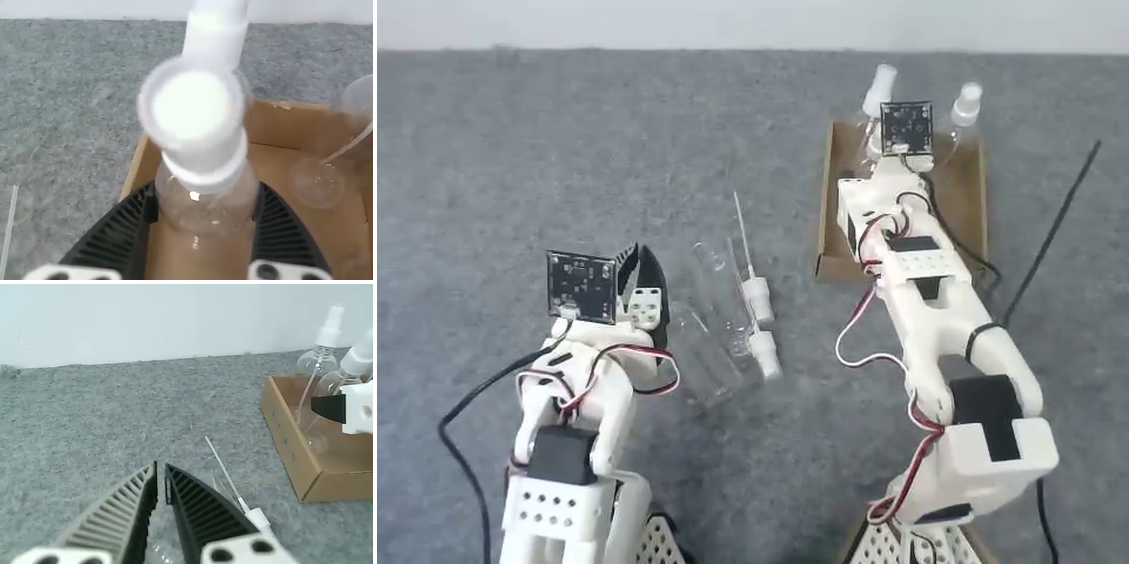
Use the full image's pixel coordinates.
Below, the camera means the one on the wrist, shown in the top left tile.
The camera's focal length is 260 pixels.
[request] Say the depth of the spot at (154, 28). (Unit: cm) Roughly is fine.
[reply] roughly 30 centimeters
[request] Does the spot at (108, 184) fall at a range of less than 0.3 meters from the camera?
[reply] yes
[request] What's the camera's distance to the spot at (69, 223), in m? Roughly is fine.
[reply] roughly 0.19 meters
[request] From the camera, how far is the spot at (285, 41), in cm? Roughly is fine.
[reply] roughly 27 centimeters
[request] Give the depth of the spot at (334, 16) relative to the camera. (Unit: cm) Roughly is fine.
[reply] roughly 28 centimeters
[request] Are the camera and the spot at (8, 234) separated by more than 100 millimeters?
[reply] yes
